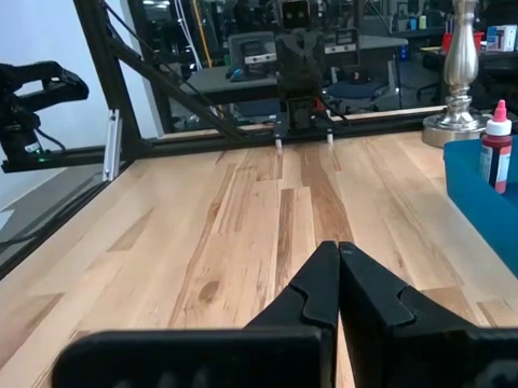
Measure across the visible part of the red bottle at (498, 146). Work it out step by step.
Actual span ≈ 3.3 cm
Opposite edges: (483, 144), (510, 148)
Span in the image = √((510 - 483)² + (148 - 144)²) = 27 px
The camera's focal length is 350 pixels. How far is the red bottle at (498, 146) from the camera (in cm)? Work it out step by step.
Distance = focal length × actual span / span in the image = 350 × 3.3 / 27 = 42.8 cm
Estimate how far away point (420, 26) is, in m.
3.709
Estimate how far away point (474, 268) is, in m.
0.338
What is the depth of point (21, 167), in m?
0.744
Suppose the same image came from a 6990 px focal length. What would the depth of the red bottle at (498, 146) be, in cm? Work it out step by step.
Distance = focal length × actual span / span in the image = 6990 × 3.3 / 27 = 854.3 cm
